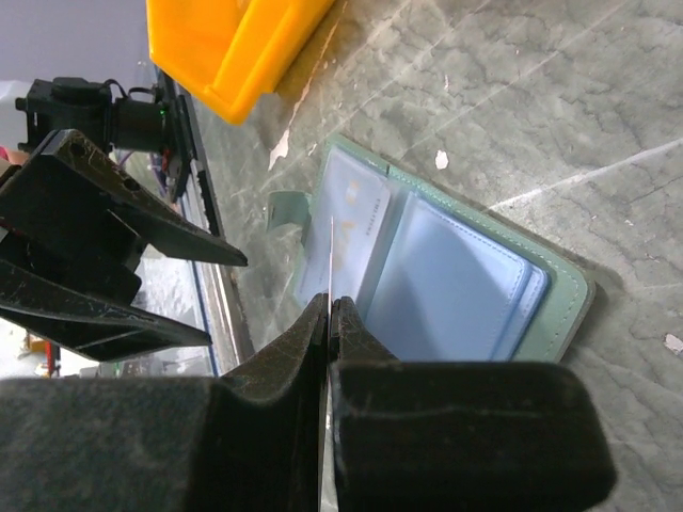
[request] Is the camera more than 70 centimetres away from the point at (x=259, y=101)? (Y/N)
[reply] N
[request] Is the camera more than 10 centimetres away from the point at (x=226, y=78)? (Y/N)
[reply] Y
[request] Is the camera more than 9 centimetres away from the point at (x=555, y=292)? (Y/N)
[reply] Y
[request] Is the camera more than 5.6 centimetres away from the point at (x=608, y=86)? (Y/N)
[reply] Y
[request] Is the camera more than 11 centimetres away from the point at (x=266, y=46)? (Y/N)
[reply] Y
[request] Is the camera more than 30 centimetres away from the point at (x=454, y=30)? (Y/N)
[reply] N
